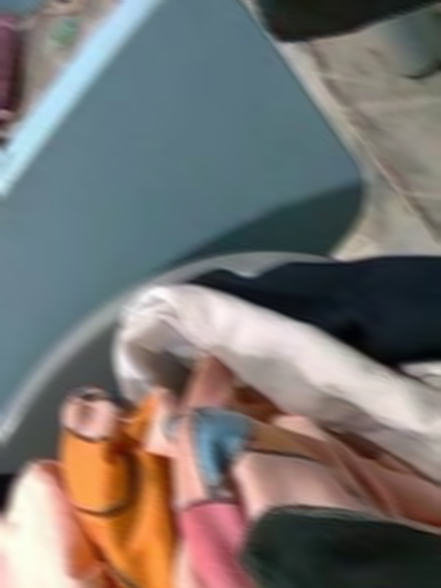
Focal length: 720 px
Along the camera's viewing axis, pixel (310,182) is 41.3 cm out.
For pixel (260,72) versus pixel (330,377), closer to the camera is pixel (330,377).
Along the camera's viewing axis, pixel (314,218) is 42.7 cm out.
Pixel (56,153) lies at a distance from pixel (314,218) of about 15.8 cm.
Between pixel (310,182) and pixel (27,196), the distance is 16.0 cm.
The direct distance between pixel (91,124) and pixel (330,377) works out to 19.4 cm.
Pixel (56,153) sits 35.5 cm from the camera.
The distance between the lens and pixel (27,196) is 36.1 cm.
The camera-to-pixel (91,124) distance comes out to 35.4 cm.
